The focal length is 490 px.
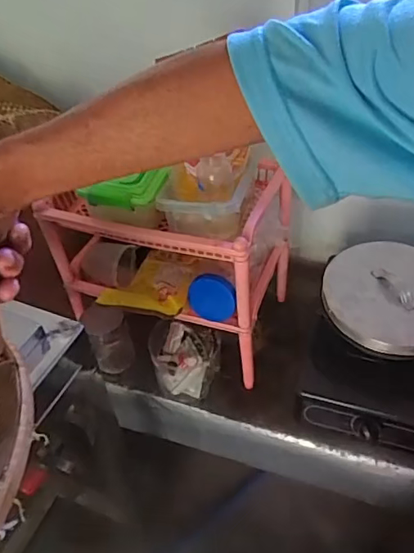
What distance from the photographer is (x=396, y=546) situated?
1.118m

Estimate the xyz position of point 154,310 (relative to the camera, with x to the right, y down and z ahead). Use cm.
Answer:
(-9.2, 5.9, 88.9)

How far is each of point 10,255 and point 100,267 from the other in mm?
622

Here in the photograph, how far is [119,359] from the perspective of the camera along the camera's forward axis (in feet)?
3.401

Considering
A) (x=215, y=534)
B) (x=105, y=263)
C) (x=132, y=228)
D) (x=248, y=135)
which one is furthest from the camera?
(x=215, y=534)

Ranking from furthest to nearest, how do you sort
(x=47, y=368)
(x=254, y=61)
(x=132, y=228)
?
(x=132, y=228) → (x=47, y=368) → (x=254, y=61)

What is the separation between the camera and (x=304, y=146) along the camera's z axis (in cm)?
29.0

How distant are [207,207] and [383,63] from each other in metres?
0.531

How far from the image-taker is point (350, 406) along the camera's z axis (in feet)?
2.750

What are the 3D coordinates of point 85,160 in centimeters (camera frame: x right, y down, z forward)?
(-7.5, -7.3, 31.1)

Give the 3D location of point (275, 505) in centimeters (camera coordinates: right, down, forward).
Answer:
(16.6, 54.4, 120.1)

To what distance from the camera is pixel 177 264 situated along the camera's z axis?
0.943 metres

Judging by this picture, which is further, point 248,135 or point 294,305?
point 294,305

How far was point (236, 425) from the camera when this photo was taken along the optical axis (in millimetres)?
965

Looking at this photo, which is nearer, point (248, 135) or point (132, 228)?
point (248, 135)

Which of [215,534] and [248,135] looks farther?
[215,534]

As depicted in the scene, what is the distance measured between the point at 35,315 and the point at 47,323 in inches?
0.79

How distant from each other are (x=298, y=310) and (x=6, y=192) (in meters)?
0.816

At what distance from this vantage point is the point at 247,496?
1213 millimetres

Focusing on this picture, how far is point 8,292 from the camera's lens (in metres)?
0.391

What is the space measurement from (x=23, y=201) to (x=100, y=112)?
8.2cm

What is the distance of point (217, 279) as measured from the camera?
2.797 feet

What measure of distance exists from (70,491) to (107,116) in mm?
1082
